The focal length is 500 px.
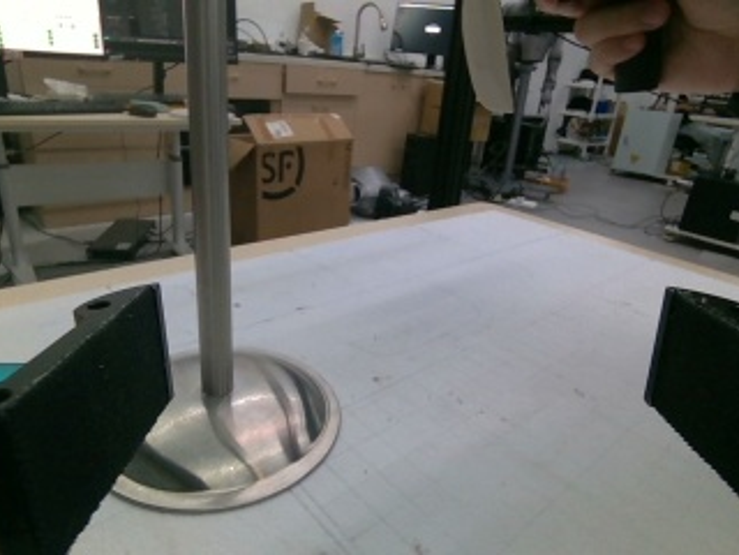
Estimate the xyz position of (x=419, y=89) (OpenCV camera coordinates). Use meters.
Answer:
(0.362, -1.383, 3.686)

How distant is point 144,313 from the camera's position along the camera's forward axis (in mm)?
85

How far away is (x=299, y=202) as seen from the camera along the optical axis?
7.193 ft

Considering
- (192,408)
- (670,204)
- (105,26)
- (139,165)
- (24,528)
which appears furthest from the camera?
(670,204)

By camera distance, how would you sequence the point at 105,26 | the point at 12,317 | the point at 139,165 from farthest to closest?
the point at 139,165 > the point at 105,26 > the point at 12,317

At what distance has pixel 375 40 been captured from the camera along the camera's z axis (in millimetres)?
3707

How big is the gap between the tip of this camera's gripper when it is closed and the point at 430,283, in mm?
423

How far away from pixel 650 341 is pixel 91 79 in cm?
233.2

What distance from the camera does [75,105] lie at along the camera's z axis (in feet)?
5.251

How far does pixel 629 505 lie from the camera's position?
0.272 metres

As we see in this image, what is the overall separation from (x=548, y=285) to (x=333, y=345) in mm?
283

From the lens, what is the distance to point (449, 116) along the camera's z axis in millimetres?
1761

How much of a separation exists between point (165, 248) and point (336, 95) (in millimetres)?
1601

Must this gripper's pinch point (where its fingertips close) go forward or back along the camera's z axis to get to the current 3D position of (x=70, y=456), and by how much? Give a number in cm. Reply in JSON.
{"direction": "back", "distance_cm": 4.9}

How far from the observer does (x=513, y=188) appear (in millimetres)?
3953

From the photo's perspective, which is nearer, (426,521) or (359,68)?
(426,521)

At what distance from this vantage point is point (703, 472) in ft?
0.985

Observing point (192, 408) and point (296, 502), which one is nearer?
point (296, 502)

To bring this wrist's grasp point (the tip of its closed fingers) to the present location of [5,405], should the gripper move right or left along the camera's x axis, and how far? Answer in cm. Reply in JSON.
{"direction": "left", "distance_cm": 4.8}

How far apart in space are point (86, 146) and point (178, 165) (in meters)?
0.443

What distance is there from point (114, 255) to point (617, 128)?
4.510m

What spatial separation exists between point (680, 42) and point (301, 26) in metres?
3.494

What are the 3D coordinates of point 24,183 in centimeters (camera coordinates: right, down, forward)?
(-125.3, -34.0, 177.8)

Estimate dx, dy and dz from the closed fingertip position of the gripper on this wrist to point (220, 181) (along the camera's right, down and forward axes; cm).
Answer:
(-8.3, -5.6, 14.0)

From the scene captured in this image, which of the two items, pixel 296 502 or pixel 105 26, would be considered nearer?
pixel 296 502

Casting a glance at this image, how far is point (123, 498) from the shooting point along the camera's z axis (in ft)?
0.797

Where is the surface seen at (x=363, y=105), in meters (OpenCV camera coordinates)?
(-0.041, -1.167, 3.399)
